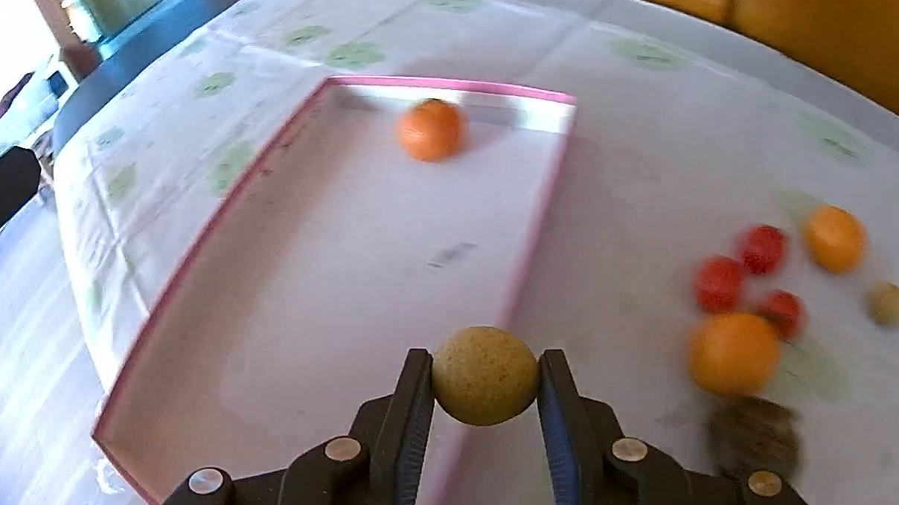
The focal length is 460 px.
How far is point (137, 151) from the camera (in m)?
0.374
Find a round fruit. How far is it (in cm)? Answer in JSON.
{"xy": [485, 376], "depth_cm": 10.7}
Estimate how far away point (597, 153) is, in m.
0.276
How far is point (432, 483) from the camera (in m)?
0.174
